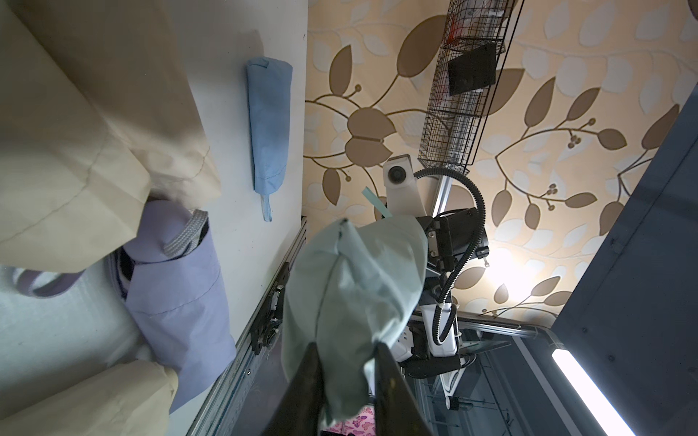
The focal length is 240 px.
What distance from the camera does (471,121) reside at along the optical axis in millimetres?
583

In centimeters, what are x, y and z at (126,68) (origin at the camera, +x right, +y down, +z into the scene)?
(-10.8, -6.8, 11.7)

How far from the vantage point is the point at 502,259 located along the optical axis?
791mm

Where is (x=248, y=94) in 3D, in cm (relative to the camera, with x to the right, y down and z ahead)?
(-12.8, -14.8, 31.2)

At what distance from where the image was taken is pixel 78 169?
10.1cm

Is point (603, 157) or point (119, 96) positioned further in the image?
point (603, 157)

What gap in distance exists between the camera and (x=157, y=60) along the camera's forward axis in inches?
5.08

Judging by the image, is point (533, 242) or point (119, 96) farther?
point (533, 242)

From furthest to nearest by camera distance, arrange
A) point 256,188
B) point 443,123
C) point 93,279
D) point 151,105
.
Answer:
point 443,123, point 256,188, point 93,279, point 151,105

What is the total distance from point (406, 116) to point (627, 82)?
0.520 metres

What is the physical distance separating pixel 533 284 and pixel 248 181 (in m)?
0.935

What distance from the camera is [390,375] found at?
0.075 metres

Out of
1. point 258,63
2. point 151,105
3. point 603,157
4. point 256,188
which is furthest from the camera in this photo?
point 603,157

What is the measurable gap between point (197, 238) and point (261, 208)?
0.240 meters

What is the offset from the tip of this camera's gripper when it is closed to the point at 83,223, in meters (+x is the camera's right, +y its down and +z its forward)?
(-0.116, -0.048, 0.011)

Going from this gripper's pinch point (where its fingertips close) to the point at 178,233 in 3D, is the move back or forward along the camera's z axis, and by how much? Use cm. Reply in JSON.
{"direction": "forward", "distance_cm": 6.1}

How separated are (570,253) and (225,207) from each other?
0.974 metres

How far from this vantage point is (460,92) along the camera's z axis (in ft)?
1.672

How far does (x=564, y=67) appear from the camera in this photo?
58.0 centimetres

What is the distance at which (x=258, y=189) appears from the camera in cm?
36.5

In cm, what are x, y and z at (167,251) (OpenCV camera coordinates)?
(-11.3, 2.0, 15.2)

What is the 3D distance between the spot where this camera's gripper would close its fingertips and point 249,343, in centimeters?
41.1

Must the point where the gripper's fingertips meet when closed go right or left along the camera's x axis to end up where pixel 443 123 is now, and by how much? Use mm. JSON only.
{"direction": "right", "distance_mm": 231}

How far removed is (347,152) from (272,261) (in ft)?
1.200

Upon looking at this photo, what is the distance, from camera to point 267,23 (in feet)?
1.123

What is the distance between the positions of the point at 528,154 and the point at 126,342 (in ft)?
2.788

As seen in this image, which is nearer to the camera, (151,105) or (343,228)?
(343,228)
